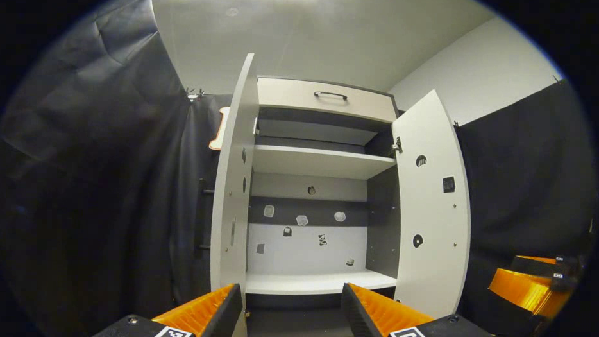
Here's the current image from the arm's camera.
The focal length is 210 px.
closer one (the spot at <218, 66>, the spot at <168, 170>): spot at <168, 170>
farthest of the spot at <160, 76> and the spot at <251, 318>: spot at <160, 76>
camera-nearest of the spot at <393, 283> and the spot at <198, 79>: spot at <393, 283>
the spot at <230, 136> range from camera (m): 0.305
